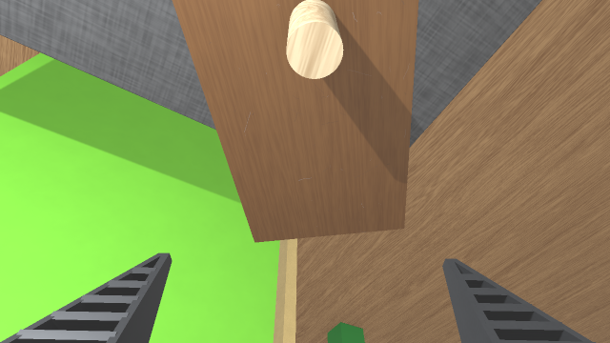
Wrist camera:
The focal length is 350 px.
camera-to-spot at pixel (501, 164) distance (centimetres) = 156
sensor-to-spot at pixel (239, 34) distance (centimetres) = 38
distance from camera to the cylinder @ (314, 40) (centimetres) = 30
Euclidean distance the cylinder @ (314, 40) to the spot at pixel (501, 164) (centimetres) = 154
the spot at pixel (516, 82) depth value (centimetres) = 132
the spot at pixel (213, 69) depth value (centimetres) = 40
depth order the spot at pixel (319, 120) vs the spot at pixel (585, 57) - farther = spot at pixel (585, 57)
